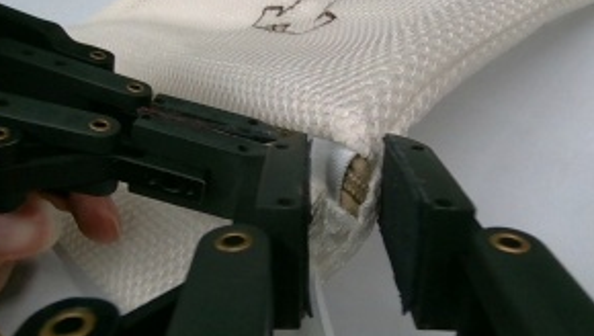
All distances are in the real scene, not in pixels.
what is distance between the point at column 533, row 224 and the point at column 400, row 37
~8.0cm
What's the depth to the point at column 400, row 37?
~15.9cm
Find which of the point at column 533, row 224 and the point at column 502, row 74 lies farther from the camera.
the point at column 502, row 74
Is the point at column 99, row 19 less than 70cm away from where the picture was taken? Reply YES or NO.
YES
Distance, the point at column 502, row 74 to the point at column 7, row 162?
~19.0cm
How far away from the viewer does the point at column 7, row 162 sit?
~10.7cm
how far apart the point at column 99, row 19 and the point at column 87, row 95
~20.0cm
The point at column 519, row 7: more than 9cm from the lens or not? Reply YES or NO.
YES
